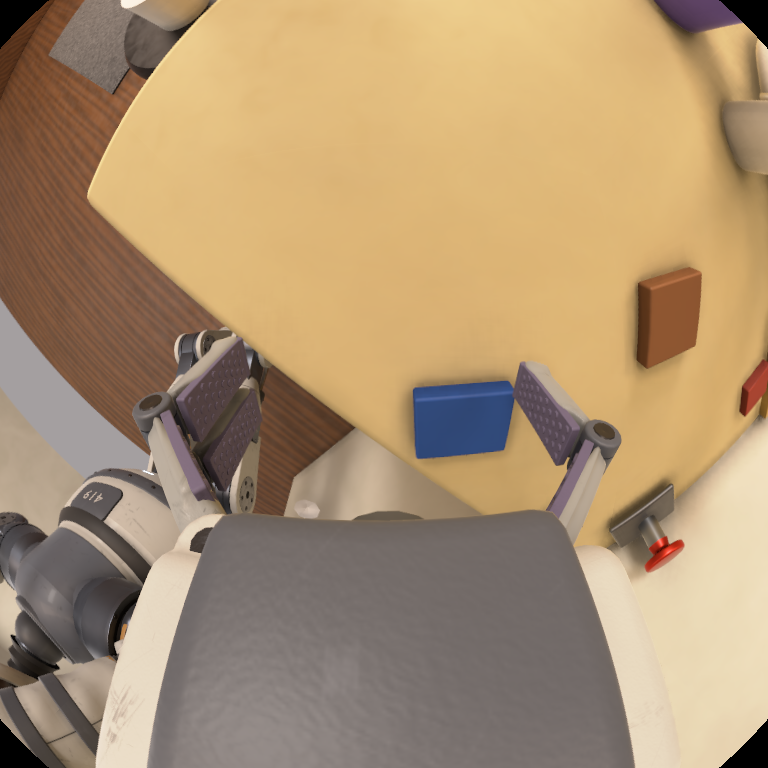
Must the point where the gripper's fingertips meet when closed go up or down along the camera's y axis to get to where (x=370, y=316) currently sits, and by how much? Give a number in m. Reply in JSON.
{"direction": "up", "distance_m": 0.033}

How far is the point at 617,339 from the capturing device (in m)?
0.160

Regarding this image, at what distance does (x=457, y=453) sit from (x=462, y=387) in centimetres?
4.6

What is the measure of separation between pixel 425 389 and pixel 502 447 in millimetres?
67

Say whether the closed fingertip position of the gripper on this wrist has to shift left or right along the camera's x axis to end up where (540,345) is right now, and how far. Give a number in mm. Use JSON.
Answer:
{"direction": "right", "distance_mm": 92}

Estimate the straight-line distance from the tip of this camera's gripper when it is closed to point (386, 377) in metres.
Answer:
0.044

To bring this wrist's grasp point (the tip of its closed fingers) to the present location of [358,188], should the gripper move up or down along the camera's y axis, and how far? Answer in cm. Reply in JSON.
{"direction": "up", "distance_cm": 8.8}

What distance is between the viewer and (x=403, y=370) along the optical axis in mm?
174

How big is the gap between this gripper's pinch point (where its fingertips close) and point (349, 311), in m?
0.046

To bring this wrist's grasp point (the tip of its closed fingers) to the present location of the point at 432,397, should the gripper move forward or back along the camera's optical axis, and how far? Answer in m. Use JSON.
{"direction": "forward", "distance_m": 0.036}

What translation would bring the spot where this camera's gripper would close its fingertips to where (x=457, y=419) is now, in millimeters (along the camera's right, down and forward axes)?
(43, 23, 42)

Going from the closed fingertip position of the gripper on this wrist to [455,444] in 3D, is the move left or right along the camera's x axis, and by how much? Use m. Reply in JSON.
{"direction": "right", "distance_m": 0.044}

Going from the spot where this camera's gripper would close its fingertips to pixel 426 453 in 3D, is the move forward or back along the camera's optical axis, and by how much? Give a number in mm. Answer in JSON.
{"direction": "forward", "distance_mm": 57}

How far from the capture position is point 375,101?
98 mm

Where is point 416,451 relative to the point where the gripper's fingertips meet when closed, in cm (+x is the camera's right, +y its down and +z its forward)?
(2.0, 4.5, 5.7)

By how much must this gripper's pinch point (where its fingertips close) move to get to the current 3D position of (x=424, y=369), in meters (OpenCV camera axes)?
(0.023, -0.006, 0.041)

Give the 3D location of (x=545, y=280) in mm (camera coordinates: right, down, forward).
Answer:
(87, -56, 144)

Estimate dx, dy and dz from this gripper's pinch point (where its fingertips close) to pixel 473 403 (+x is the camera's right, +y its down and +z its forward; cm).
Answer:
(5.1, 1.3, 3.6)

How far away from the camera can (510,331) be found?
160 mm

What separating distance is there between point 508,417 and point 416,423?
0.185 ft
